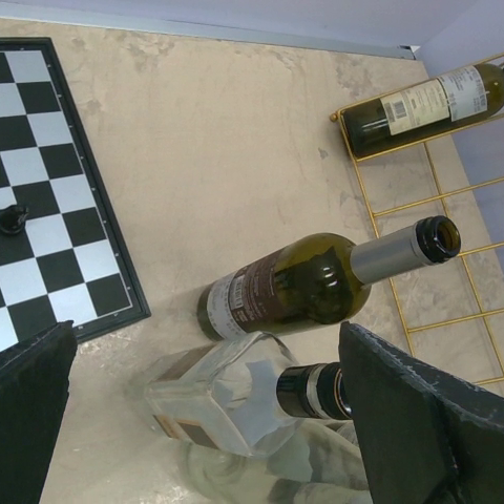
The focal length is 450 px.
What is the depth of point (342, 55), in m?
0.749
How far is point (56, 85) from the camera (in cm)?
46.8
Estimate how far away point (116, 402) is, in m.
0.431
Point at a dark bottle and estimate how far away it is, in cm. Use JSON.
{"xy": [454, 100], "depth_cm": 59.1}
